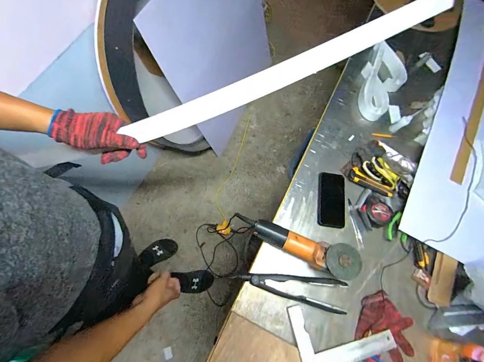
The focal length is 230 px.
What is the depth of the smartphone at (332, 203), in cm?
72.3
